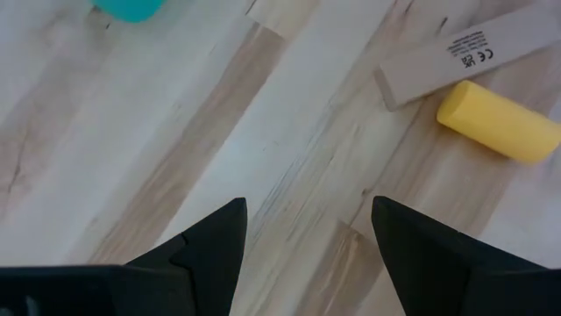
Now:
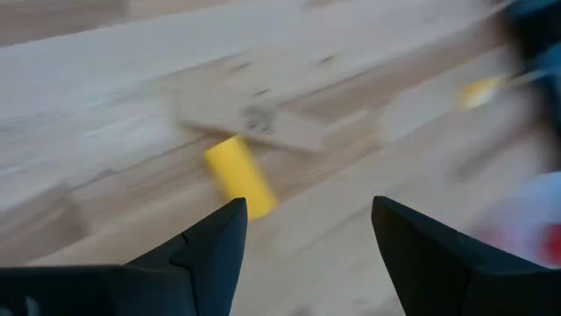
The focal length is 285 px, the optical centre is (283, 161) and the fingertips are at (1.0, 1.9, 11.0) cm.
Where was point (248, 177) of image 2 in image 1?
[513, 112]
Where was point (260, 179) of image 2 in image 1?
[518, 106]
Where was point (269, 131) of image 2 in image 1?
[488, 55]
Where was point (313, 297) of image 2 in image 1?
out of view
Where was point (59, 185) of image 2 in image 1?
[339, 224]
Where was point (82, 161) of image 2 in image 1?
[341, 193]
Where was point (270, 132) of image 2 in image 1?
[490, 55]
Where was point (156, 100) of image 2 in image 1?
[359, 99]
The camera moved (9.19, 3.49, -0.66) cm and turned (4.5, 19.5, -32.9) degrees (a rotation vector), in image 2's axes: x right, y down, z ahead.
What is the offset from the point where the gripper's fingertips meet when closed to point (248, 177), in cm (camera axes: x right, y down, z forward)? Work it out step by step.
Same point in image 1: (513, 112)
Lens distortion: small
With the camera's turn undone = (513, 112) rotated by (-4.5, -19.5, 32.9) degrees = (374, 226)
Shift in x = 374 - 248 = 126 px
Pixels from centre = 374 - 283 = 91 px
Depth = (focal length · move right - pixels from centre · move ahead) / shift = (285 · 9.19 - 91 · (-0.66)) / 126 = (2619.15 - (-60.06)) / 126 = 2679.21 / 126 = 21.3 cm
Right of the camera = (x - centre x) · depth / focal length = (248 - 283) · 21.3 / 285 = -2.6 cm
Down from the camera = (y - centre y) · depth / focal length = (177 - 161) · 21.3 / 285 = 1.2 cm
Offset = (right, down, depth) - fingertips = (-2.6, 1.2, 21.3) - (1.0, 1.9, 11.0) = (-3.6, -0.7, 10.3) cm
Between the fingers? no
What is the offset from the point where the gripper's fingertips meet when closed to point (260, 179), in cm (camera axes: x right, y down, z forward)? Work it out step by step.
Same point in image 1: (518, 106)
Lens distortion: small
With the camera's turn undone = (518, 106) rotated by (-4.5, -19.5, 32.9) degrees = (379, 223)
Shift in x = 379 - 260 = 119 px
Pixels from centre = 379 - 283 = 96 px
Depth = (focal length · move right - pixels from centre · move ahead) / shift = (285 · 9.19 - 96 · (-0.66)) / 119 = (2619.15 - (-63.36)) / 119 = 2682.51 / 119 = 22.5 cm
Right of the camera = (x - centre x) · depth / focal length = (260 - 283) · 22.5 / 285 = -1.8 cm
Down from the camera = (y - centre y) · depth / focal length = (179 - 161) · 22.5 / 285 = 1.4 cm
Offset = (right, down, depth) - fingertips = (-1.8, 1.4, 22.5) - (1.0, 1.9, 11.0) = (-2.8, -0.5, 11.5) cm
Between the fingers? no
